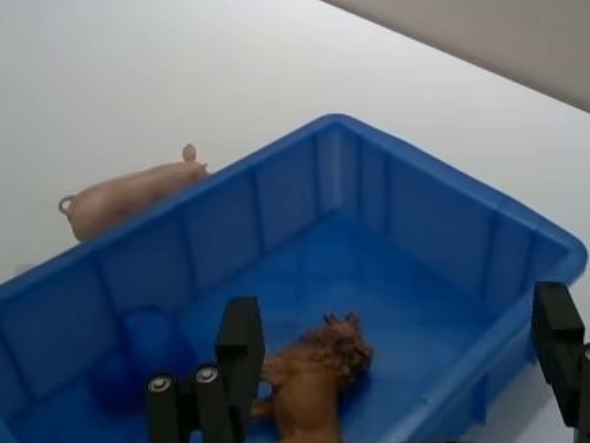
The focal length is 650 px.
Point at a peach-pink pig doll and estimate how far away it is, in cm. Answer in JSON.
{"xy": [124, 196], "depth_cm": 37.7}
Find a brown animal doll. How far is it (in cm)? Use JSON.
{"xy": [307, 382], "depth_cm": 29.5}
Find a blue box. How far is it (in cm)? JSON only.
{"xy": [350, 130], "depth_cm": 39.6}
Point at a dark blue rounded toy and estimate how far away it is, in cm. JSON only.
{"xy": [124, 369], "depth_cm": 30.4}
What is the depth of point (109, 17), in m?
0.68
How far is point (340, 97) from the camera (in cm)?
56.4
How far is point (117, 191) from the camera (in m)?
0.38
